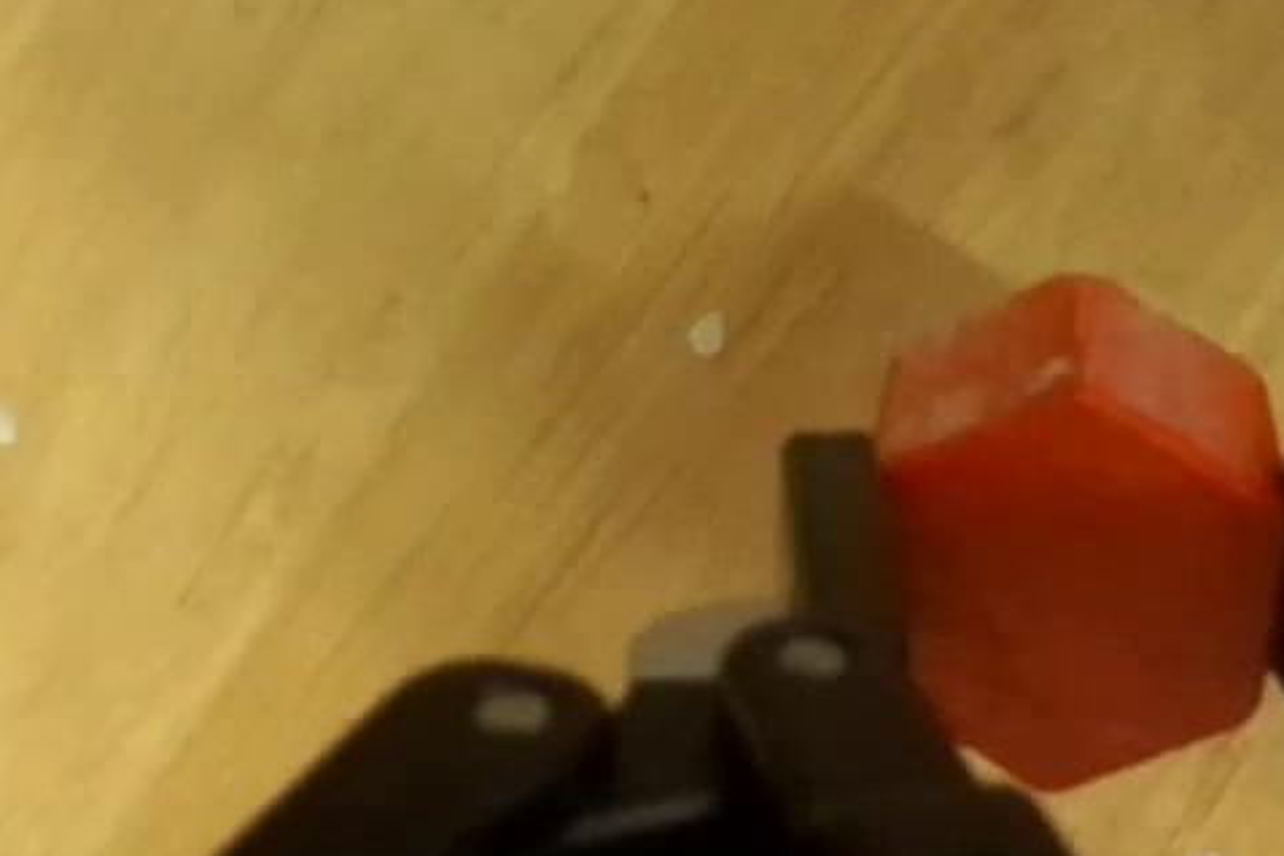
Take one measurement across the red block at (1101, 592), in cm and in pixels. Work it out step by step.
True size ≈ 4.4 cm
Endpoints: (1047, 278), (1132, 766)
Size in the image = √((1132 − 1047)² + (766 − 278)²) = 495 px
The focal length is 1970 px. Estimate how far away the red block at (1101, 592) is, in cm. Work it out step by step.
Depth = focal length × true size / size in the image = 1970 × 4.4 / 495 = 17.5 cm
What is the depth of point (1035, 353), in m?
0.169
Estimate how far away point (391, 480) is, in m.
0.230
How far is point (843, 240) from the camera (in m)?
0.232
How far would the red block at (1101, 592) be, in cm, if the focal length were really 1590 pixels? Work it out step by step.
Depth = focal length × true size / size in the image = 1590 × 4.4 / 495 = 14.1 cm
